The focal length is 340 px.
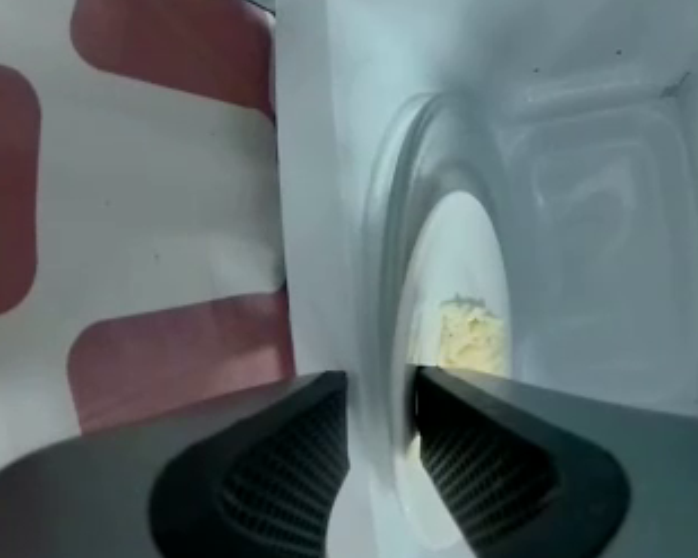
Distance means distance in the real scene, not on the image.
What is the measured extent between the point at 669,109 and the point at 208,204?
0.346m

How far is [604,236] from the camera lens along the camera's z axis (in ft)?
0.846

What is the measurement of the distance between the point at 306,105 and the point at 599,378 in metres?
0.341

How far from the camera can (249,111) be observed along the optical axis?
0.128 m

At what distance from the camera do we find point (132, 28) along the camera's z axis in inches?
3.34

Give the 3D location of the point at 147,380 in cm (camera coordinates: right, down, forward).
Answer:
(-6.4, 3.4, 10.4)

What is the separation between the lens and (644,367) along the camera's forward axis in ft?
0.826

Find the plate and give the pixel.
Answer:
(443, 260)

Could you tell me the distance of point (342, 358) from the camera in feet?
0.377

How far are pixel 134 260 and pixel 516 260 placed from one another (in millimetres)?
305

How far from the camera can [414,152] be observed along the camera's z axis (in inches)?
4.88

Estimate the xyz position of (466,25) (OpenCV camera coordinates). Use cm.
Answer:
(6.1, -12.9, 13.9)

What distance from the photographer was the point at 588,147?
0.809 ft

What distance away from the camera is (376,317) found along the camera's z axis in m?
0.119

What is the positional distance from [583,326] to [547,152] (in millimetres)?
166

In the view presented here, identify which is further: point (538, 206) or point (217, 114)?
point (538, 206)

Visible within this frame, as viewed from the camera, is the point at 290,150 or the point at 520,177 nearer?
the point at 290,150

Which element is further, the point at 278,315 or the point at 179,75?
the point at 278,315
